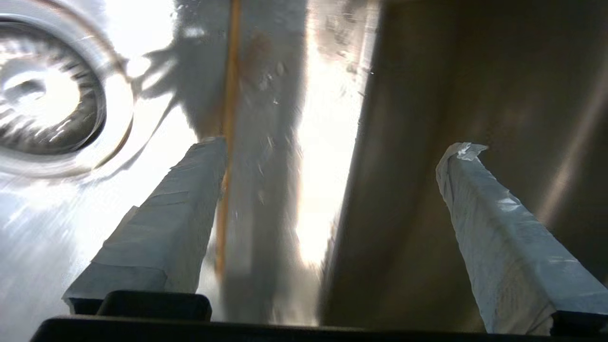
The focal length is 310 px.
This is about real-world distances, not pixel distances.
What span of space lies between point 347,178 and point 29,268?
0.276 m

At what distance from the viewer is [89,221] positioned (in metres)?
0.243

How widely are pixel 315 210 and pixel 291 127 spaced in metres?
0.087

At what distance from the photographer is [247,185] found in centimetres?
28.2

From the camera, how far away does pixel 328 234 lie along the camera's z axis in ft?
1.042

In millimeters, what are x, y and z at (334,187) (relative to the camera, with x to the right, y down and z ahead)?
(28, 16, 300)

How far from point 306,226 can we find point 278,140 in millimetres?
94

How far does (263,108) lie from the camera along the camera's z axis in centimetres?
26.3

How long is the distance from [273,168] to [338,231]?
3.82 inches

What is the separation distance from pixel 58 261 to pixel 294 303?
22.0 cm

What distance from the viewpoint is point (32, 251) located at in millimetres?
234

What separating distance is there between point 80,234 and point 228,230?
0.386 ft

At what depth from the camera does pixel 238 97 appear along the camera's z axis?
25.5cm

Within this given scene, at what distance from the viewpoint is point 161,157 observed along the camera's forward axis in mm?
247

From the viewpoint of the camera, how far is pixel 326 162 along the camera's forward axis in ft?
0.952

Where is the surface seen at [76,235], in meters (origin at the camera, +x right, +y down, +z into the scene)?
(-0.185, 0.051, 0.242)

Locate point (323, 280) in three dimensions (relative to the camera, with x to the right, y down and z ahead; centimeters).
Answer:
(1.9, 11.8, 33.4)

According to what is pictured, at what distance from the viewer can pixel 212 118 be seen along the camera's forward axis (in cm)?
25.4
